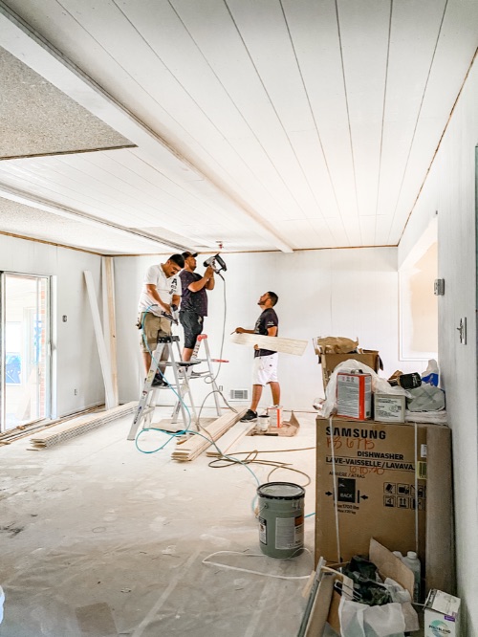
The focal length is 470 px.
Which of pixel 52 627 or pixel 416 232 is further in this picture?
pixel 416 232

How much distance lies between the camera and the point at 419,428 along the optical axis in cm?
229

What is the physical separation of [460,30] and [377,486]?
6.42 ft

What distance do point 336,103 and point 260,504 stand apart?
2.12 m

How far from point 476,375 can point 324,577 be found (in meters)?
1.26

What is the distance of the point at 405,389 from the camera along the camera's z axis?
2453 millimetres

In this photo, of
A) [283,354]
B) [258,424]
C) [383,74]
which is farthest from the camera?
[283,354]

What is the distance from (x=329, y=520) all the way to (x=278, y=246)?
4.05 metres

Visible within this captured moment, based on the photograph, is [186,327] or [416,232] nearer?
[416,232]

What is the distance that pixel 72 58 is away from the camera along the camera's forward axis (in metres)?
1.73

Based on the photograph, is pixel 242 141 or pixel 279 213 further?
pixel 279 213

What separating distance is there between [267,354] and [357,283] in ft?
5.35

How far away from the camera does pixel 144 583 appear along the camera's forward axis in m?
2.40

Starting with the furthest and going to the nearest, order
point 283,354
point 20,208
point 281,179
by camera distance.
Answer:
1. point 283,354
2. point 20,208
3. point 281,179

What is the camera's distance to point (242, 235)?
5.60m

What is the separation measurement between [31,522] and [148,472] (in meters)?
1.17

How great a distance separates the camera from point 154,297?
5031mm

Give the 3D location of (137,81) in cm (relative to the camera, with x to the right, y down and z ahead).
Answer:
(-41, -95, 191)

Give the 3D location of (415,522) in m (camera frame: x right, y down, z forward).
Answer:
(0.85, 0.99, 2.29)

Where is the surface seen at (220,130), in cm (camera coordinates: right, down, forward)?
(-10, -97, 244)

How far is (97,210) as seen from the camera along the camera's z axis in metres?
4.26

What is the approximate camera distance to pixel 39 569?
2.53 meters

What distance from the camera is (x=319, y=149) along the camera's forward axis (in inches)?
107
